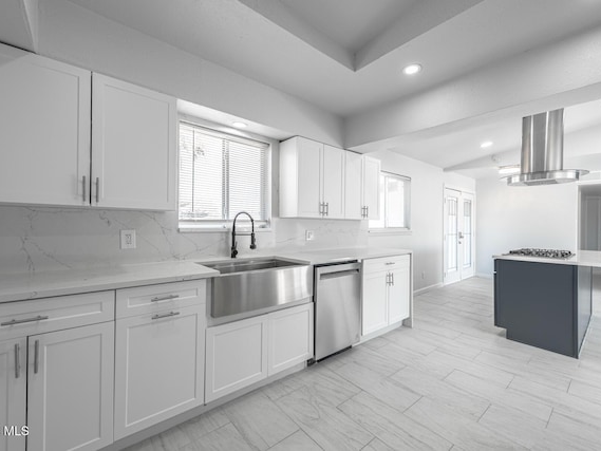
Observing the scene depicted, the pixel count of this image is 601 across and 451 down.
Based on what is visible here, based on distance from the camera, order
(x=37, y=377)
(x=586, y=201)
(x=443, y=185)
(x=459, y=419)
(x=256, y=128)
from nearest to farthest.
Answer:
(x=37, y=377) < (x=459, y=419) < (x=256, y=128) < (x=443, y=185) < (x=586, y=201)

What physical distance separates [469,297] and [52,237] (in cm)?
572

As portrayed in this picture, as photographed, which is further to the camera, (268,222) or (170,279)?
(268,222)

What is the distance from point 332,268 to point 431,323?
1.99 metres

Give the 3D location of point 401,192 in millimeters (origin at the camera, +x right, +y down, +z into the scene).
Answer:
(1837, -597, 4932)

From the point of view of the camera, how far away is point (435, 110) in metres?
2.53

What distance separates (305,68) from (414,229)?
366 cm

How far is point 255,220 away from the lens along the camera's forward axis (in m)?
2.86

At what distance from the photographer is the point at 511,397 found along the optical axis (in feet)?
6.72

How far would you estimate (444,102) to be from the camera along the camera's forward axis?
8.12ft

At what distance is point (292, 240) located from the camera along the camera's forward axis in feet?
10.2

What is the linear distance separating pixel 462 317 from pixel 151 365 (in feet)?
12.8

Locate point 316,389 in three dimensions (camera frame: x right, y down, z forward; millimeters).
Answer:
(119, 1280, 2098)

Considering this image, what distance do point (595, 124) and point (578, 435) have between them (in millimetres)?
5137

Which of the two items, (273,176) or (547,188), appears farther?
(547,188)

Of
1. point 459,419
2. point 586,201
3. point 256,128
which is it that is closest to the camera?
point 459,419

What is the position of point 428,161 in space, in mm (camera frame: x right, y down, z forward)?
(2459, -1246, 5246)

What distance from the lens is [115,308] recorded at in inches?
54.6

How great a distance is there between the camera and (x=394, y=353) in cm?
272

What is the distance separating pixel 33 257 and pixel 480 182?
8.32 meters

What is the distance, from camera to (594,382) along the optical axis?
88.6 inches

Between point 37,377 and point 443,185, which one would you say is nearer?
point 37,377

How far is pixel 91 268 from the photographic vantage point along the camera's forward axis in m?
1.78
